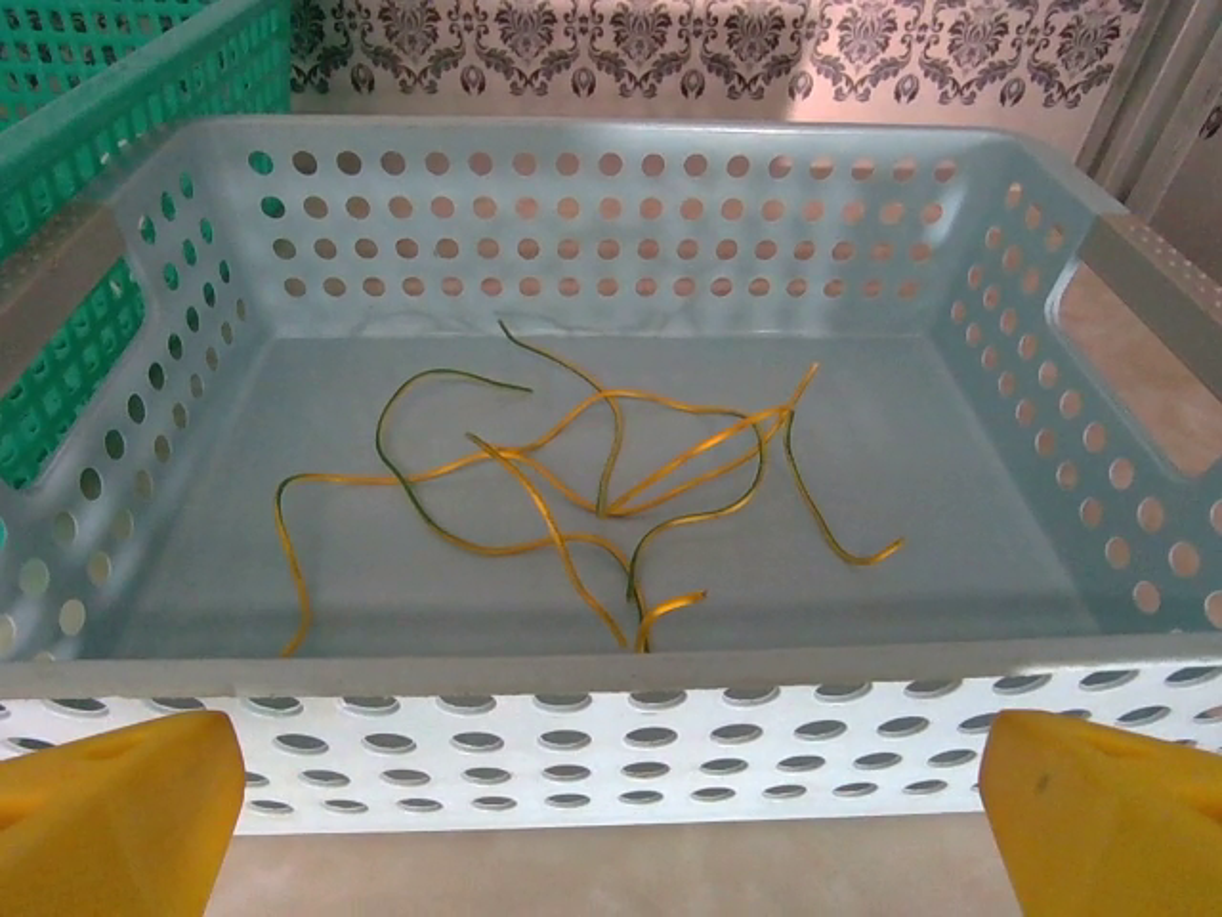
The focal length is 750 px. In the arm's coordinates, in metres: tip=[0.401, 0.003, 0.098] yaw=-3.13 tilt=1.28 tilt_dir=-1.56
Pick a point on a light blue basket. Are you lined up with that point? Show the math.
Light blue basket: at (573, 669)
Where the gripper would land if lowered straight down: below the picture
Error right in the picture ≈ -0.006 m
Error up in the picture ≈ 0.014 m
Picture right, in the arm's axes = (cos(yaw), sin(yaw)) = (cos(-3.13), sin(-3.13)) = (-1.000, -0.012)
Picture up, in the arm's axes = (-sin(yaw), cos(yaw)) = (0.012, -1.000)
Move = error right × picture right + error up × picture up = -0.006 × (-1.000, -0.012) + 0.014 × (0.012, -1.000) = (0.006, -0.014) m
Target = tip + move = (0.401, 0.003) + (0.006, -0.014) = (0.407, -0.011) m
Length of the move = √(0.006² + (-0.014)²) = 0.015 m
Lined up (within 0.02 m)? 0.015 < 0.02, so yes
